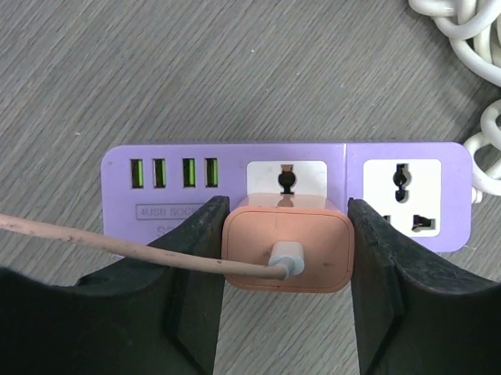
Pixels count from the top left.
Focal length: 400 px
Question: If this photo were rotated 90 degrees counterclockwise, would the purple power strip near (x=147, y=210) be below or above the pink adapter near (x=291, y=229)?
Answer: below

Question: Suppose a grasp at the current spot misses the purple power strip near (x=147, y=210). Seen from the camera, which side of the purple power strip near (x=147, y=210) did the empty grasp land on, right or left?
Answer: right

